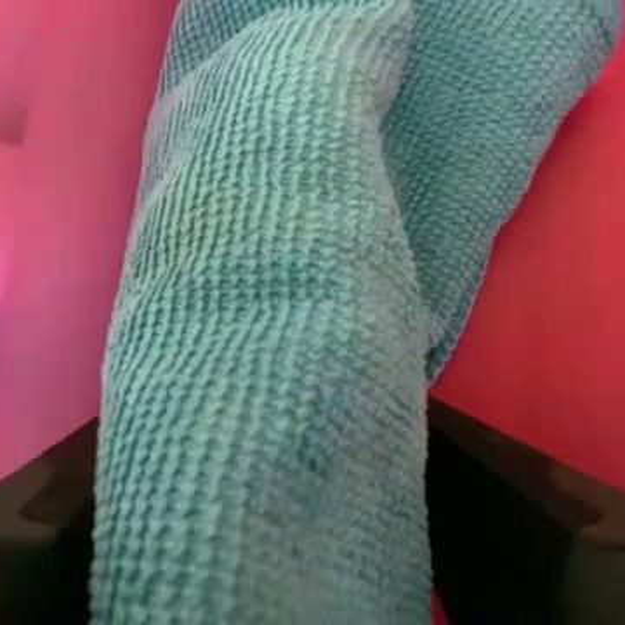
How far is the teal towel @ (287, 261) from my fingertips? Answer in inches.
Estimated at 2.0 inches.
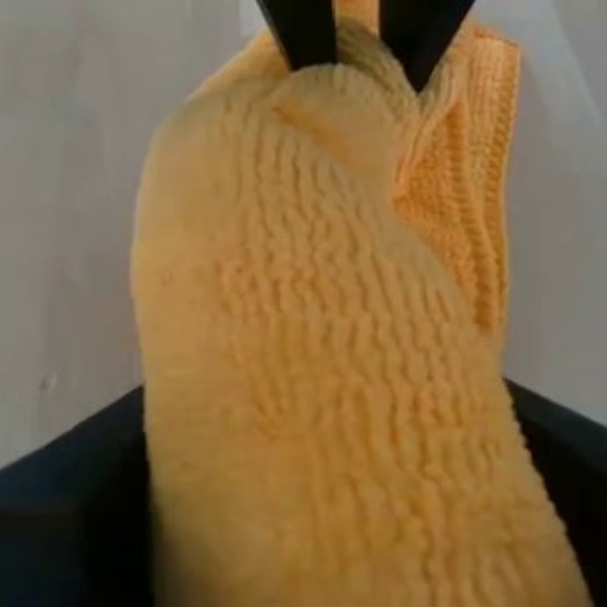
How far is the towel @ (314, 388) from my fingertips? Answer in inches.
Estimated at 1.8 inches.
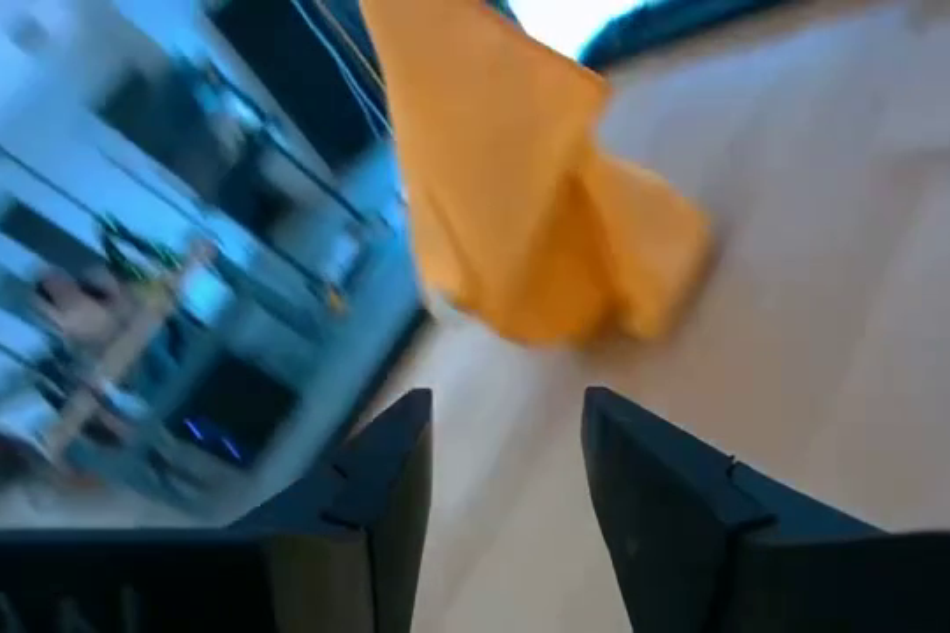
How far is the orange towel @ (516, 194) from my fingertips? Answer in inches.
Estimated at 9.0 inches.
